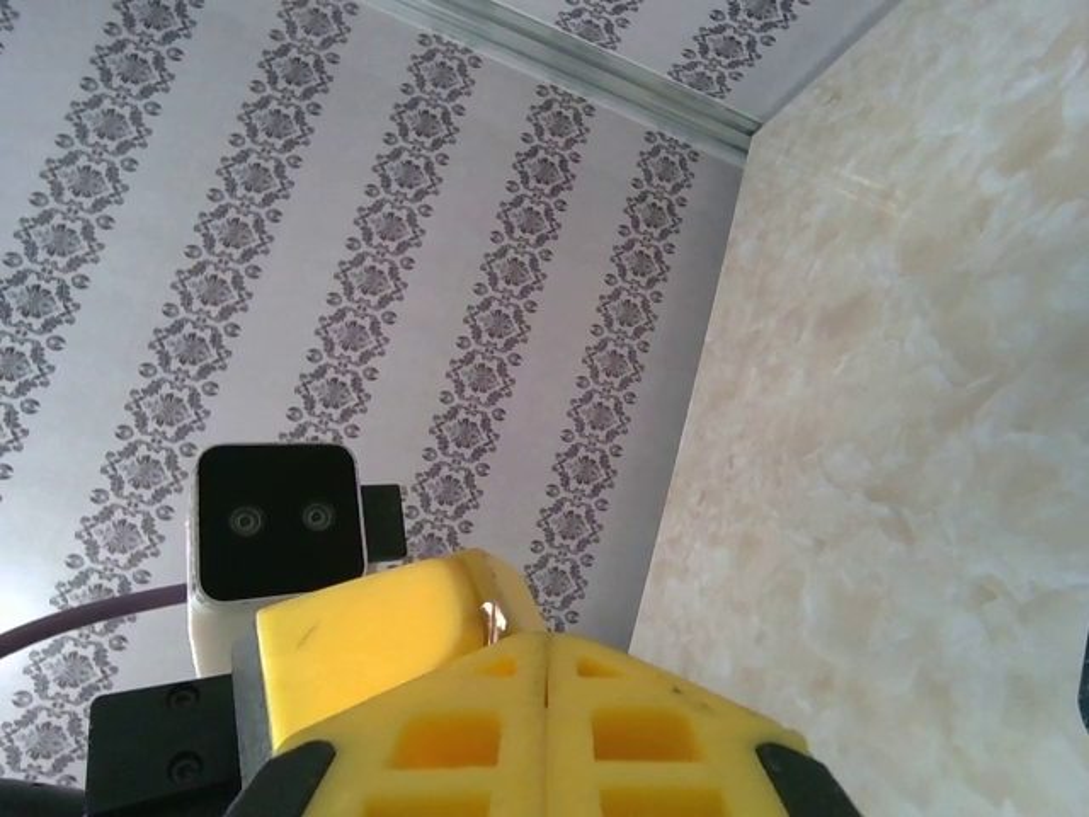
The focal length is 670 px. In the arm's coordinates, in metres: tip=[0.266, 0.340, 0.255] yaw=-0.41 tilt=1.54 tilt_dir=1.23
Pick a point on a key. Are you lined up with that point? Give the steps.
Key: at (492, 617)
Going straight down, the gripper lands at: (549, 668)
Offset right in the picture ~ 0.001 m
Offset up in the picture ~ 0.006 m
Picture right, in the arm's axes = (cos(yaw), sin(yaw)) = (cos(-0.41), sin(-0.41)) = (0.917, -0.399)
Picture up, in the arm's axes = (-sin(yaw), cos(yaw)) = (0.399, 0.917)
Move = offset right * picture right + offset up * picture up = 0.001 * (0.917, -0.399) + 0.006 * (0.399, 0.917) = (0.003, 0.005) m
New position = tip + move = (0.266, 0.340) + (0.003, 0.005) = (0.269, 0.345) m
Length of the move = sqrt(0.003**2 + 0.005**2) = 0.006 m
Lined up (within 0.02 m)? 0.006 < 0.02, so yes
